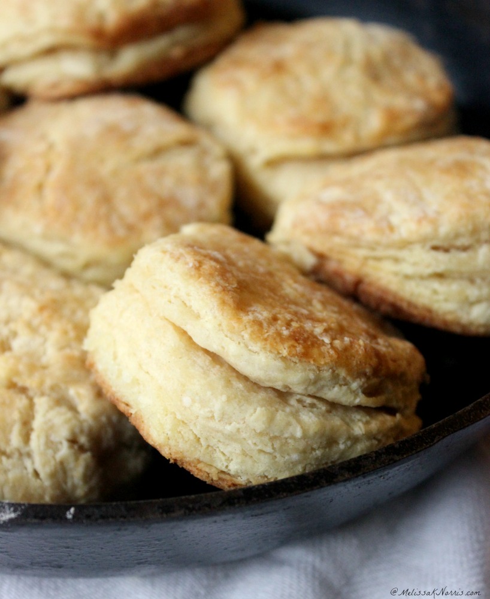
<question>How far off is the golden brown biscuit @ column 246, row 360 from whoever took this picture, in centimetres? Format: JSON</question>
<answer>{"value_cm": 17.5}</answer>
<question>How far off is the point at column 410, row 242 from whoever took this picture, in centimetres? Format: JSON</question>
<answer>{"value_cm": 20.6}</answer>
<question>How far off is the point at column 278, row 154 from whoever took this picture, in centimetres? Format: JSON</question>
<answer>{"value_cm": 26.0}</answer>
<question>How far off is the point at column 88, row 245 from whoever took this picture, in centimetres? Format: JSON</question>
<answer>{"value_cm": 23.3}</answer>
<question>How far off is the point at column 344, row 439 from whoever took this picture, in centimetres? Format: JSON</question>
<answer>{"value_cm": 18.4}</answer>
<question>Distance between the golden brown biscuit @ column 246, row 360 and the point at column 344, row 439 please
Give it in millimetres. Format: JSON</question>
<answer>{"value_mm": 26}</answer>
